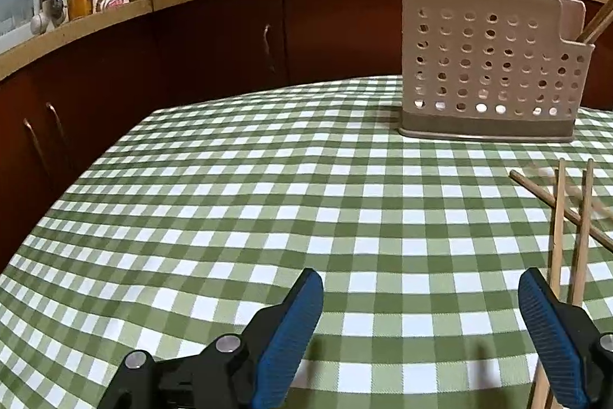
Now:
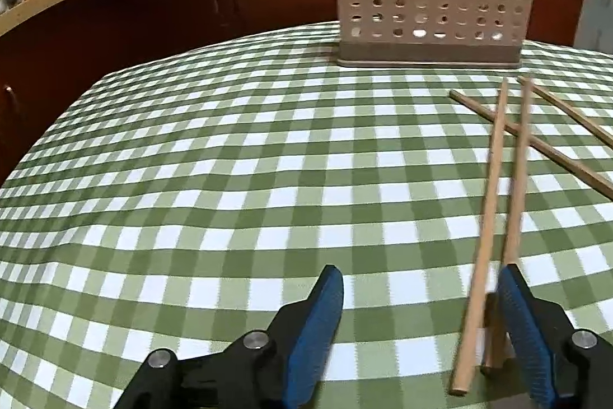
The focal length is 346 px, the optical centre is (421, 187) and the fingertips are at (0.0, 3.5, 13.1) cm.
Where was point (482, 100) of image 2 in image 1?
[540, 181]
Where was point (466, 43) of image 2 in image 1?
[524, 119]
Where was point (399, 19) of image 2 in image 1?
[463, 94]
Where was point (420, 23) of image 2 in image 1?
[482, 98]
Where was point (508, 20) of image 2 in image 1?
[564, 96]
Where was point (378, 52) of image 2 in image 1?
[440, 124]
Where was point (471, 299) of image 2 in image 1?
[536, 385]
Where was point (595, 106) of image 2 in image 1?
out of view
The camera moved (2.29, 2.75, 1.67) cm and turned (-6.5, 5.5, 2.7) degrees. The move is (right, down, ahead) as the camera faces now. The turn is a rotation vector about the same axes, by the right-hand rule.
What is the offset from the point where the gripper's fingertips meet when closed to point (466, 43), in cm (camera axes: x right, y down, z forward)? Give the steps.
Match in image 1: (524, 119)
Lens distortion: too large to triangulate
Depth: about 30.0 cm
Right of the camera: about 4.2 cm
Down from the camera: about -13.3 cm
From the fingertips = (right, down, depth) - fingertips = (4.2, -13.3, 30.0) - (0.0, 3.5, 13.1) = (4.2, -16.8, 16.9) cm
If I closed now, would that point be between the fingertips? no
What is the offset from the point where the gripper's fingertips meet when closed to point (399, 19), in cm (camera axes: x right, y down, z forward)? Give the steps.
Match in image 1: (463, 94)
Lens distortion: too large to triangulate
Depth: about 28.0 cm
Right of the camera: about -1.9 cm
Down from the camera: about -14.8 cm
From the fingertips = (right, down, depth) - fingertips = (-1.9, -14.8, 28.0) - (0.0, 3.5, 13.1) = (-1.9, -18.3, 14.9) cm
If I closed now, would that point be between the fingertips? no
